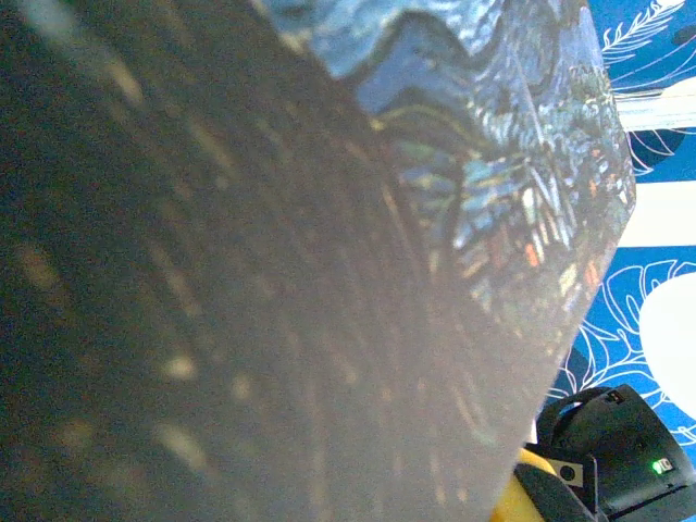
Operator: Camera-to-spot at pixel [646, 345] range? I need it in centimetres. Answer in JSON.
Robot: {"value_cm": 65.6}
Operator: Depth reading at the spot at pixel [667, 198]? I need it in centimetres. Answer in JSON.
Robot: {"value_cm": 70.5}
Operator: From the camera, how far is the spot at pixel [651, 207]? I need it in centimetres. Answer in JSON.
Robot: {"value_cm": 70.7}
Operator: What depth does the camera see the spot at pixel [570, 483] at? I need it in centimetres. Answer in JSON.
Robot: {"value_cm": 18.3}
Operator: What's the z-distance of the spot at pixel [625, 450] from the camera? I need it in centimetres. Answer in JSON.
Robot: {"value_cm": 23.2}
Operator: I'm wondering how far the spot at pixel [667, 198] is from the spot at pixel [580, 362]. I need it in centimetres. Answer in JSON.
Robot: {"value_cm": 31.5}
